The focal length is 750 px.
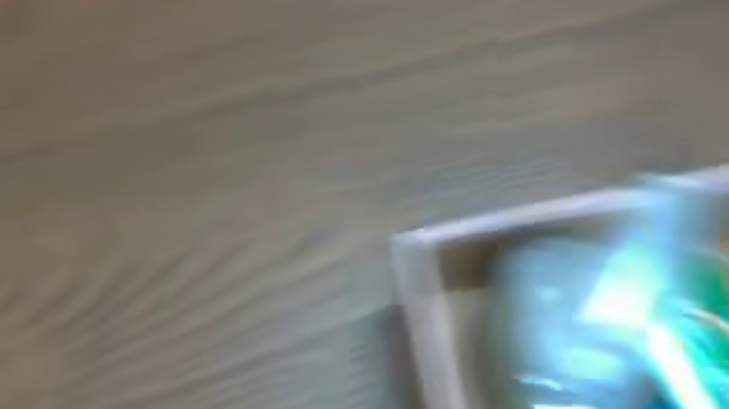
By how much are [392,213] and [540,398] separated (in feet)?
0.54

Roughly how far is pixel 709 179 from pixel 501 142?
135 millimetres

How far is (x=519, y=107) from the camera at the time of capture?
0.44 meters

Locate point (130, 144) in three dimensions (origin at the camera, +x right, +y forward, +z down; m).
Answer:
(-0.139, 0.438, -0.036)

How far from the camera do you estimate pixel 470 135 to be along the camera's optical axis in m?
0.44

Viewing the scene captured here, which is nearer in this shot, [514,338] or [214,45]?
[514,338]

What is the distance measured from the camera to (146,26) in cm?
46.7

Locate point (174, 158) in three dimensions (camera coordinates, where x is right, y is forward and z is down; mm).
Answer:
(-111, 434, -27)

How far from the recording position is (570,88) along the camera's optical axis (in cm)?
44.5

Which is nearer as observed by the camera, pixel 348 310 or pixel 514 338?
pixel 514 338

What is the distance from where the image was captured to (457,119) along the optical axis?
44.0 cm

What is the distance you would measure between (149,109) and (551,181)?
23.5cm

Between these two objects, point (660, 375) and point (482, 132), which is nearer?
point (660, 375)

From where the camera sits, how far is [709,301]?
0.37 metres

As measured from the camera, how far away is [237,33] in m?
0.46

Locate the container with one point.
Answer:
[426, 393]

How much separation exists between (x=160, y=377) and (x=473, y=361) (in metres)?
0.16

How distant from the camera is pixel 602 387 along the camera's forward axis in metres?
0.27
